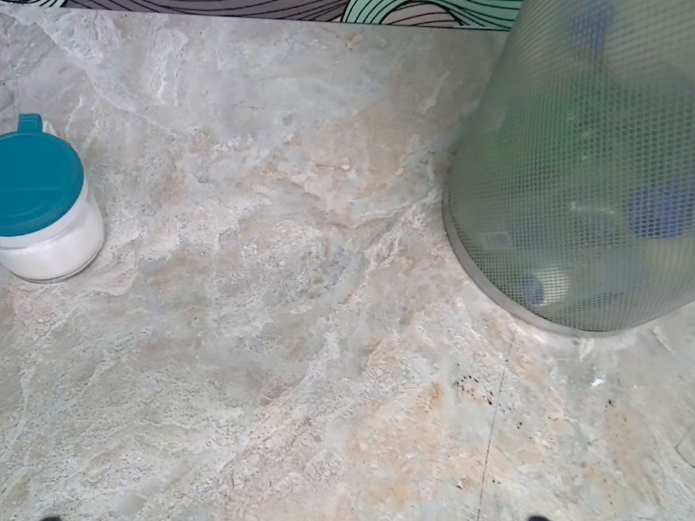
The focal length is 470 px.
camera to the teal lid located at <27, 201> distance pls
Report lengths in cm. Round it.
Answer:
30
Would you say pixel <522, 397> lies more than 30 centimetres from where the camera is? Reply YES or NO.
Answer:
YES
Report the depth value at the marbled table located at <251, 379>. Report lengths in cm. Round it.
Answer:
35
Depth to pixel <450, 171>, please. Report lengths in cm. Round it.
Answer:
49
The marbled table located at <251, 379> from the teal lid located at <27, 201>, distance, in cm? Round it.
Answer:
20
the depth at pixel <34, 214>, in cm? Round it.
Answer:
30
